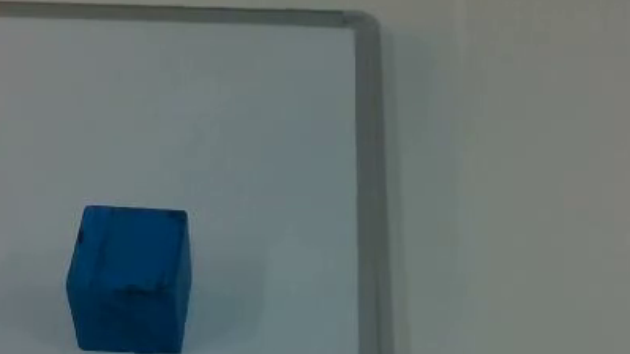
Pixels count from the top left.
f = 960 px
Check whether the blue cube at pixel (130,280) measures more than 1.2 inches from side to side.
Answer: Yes
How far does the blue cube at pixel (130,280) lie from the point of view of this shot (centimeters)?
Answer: 42.5 centimeters or so.
